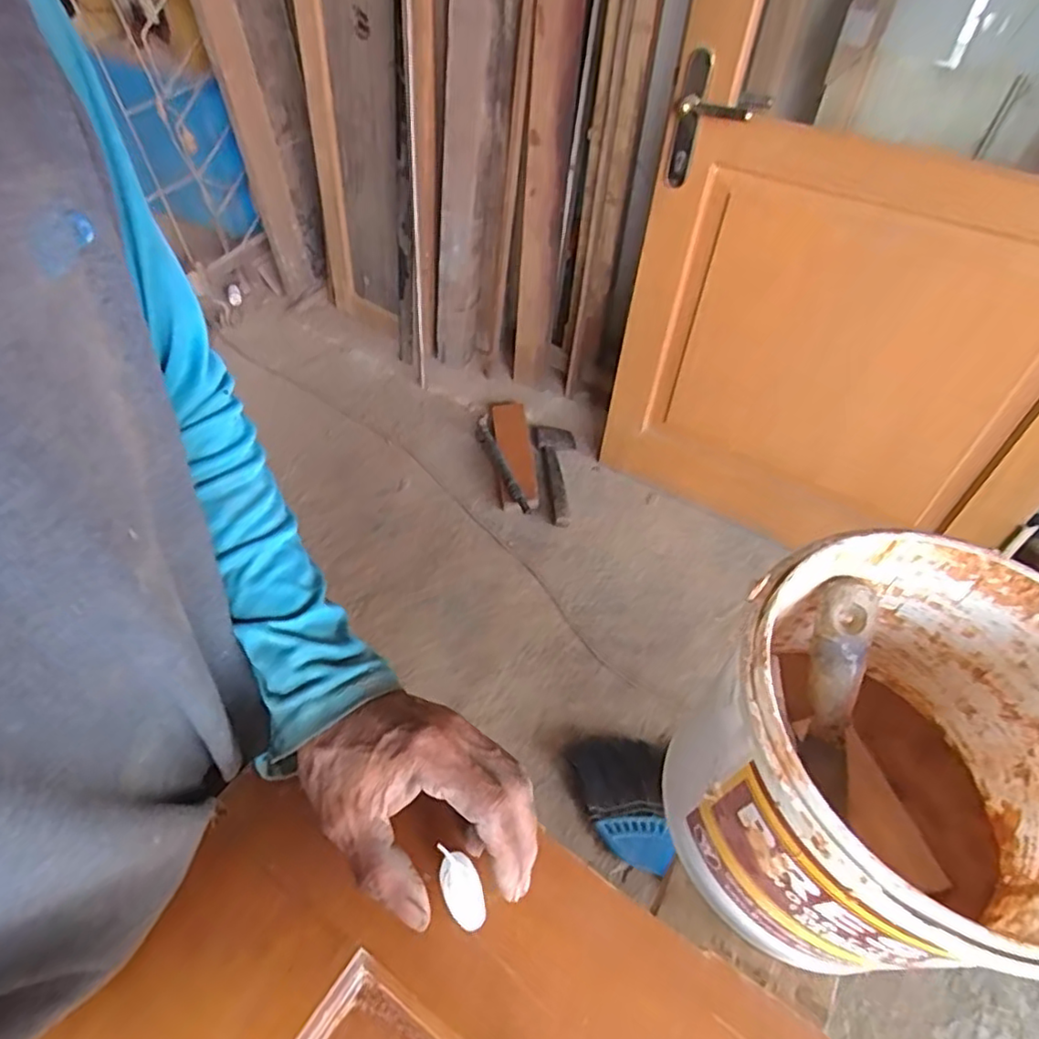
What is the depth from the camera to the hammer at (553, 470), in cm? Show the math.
Opposite edges: (544, 425), (564, 527)
Physical size parallel to the image plane ≈ 27.9 cm
Apparent size = √((564 − 544)² + (527 − 425)²) = 104 px
Focal length ≈ 620 px
Distance = focal length × physical size / apparent size = 620 × 27.9 / 104 = 166.3 cm
